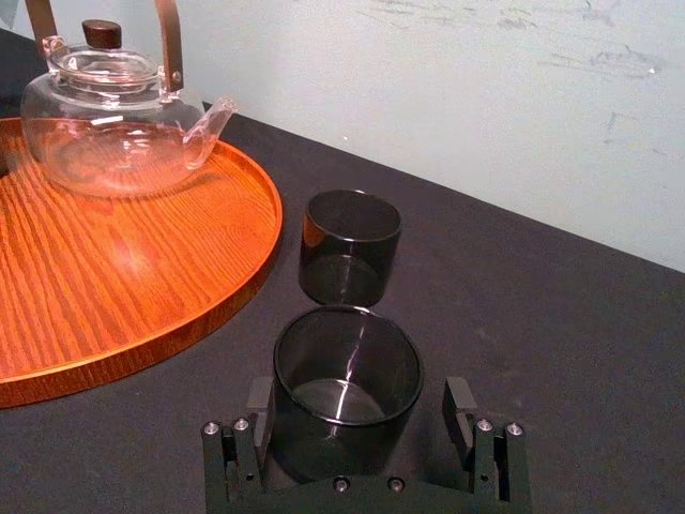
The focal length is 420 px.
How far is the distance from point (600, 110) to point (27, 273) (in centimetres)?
47.3

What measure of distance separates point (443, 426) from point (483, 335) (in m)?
0.08

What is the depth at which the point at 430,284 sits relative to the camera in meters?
0.32

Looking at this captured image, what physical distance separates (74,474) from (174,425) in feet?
0.14

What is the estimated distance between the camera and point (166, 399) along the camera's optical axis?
21.4cm

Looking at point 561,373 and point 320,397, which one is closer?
point 320,397

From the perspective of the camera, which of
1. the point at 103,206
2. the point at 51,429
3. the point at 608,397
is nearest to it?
the point at 51,429

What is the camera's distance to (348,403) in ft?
0.71

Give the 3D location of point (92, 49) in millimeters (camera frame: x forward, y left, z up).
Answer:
(320, 193, 164)

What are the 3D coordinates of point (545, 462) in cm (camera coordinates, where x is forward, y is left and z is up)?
(21.7, -10.4, -10.3)

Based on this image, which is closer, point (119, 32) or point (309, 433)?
point (309, 433)

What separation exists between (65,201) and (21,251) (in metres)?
0.07

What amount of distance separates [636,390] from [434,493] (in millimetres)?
217

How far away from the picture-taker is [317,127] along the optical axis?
0.52 meters

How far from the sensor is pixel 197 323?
9.40 inches

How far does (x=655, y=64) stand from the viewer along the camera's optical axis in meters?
0.35

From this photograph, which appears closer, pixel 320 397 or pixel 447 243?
pixel 320 397

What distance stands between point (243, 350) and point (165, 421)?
0.06 metres

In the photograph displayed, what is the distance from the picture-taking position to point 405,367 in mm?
190

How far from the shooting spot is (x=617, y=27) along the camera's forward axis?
1.142 feet

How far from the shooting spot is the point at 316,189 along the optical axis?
41.8 centimetres

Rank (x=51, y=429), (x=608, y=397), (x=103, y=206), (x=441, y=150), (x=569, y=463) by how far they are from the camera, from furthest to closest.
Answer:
(x=441, y=150)
(x=103, y=206)
(x=608, y=397)
(x=569, y=463)
(x=51, y=429)

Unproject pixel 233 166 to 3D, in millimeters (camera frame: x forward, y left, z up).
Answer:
(422, 111, 97)
